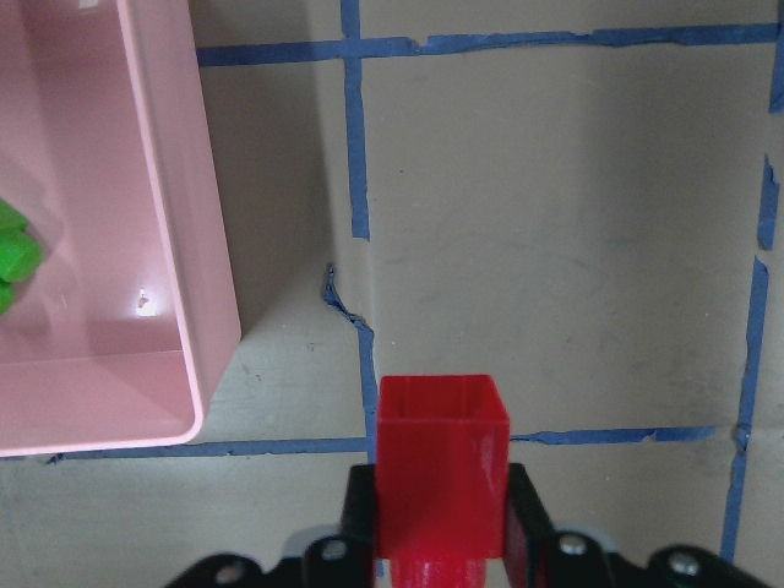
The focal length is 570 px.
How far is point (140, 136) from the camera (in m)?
0.32
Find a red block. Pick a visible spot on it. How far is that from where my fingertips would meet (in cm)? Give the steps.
Where the fingertips would meet: pixel (436, 499), depth: about 16.0 cm
Red block: pixel (442, 468), depth: about 13.2 cm
Ahead = object depth - fingertip depth = 13.2 - 16.0 = -2.8 cm
Right of the fingertips: about -0.1 cm
Down from the fingertips: about -1.7 cm
Total distance = sqrt(ahead^2 + right^2 + down^2) = sqrt((-2.8)^2 + (-0.1)^2 + (-1.7)^2) = 3.3 cm
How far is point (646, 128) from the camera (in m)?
0.32
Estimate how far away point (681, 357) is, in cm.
35.4
